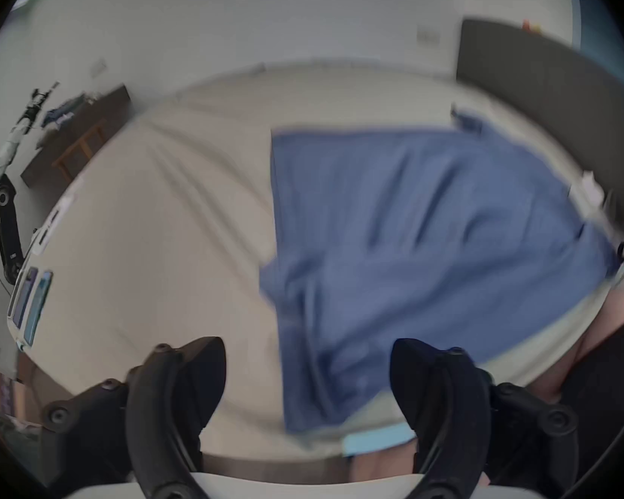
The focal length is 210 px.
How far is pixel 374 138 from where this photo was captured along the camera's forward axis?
1.021ft

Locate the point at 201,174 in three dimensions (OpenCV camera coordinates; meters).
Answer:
(-0.173, -0.117, 0.294)

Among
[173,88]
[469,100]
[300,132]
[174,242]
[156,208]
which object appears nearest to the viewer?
[174,242]

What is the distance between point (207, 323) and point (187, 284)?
5.1 centimetres

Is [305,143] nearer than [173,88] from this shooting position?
Yes

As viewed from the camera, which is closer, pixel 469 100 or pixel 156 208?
pixel 156 208

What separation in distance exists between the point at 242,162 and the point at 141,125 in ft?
2.292

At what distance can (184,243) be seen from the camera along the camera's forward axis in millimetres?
223

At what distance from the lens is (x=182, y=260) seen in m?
0.212

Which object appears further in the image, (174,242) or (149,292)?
(174,242)

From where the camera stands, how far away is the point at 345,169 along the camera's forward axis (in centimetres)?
27.3

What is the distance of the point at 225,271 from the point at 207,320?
2.08 inches

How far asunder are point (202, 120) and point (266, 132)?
0.241 m

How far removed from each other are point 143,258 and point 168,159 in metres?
0.241

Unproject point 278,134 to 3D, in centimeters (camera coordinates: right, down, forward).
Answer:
(-5.9, -20.6, 34.3)

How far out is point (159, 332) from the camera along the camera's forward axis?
0.173 meters

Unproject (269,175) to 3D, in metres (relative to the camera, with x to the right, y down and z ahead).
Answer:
(-0.058, -0.102, 0.277)

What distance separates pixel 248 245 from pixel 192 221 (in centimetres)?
9.3

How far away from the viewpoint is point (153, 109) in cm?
69.6

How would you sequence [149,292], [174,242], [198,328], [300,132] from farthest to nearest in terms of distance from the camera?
[300,132] > [174,242] > [149,292] > [198,328]

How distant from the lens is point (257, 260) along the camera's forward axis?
0.208 meters

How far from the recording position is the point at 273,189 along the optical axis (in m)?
0.261

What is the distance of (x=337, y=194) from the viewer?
0.812ft
